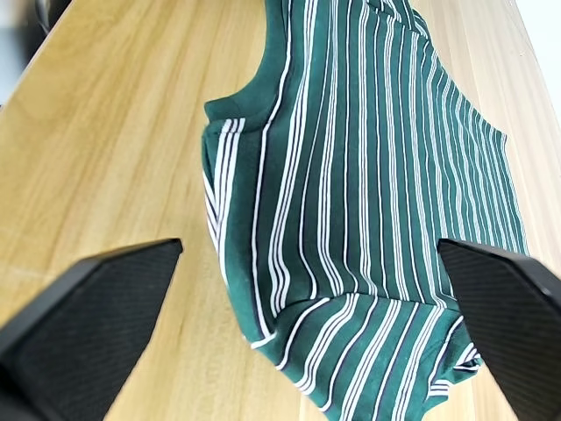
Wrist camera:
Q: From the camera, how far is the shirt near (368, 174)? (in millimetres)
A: The camera is 232 mm from the shirt near (368, 174).
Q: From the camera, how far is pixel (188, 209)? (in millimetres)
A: The camera is 147 mm from pixel (188, 209).
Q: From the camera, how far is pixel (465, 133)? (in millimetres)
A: The camera is 351 mm from pixel (465, 133).
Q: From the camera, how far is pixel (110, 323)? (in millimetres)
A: The camera is 67 mm from pixel (110, 323).
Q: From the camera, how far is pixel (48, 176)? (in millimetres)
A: The camera is 119 mm from pixel (48, 176).
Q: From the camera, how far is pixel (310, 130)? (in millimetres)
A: The camera is 200 mm from pixel (310, 130).
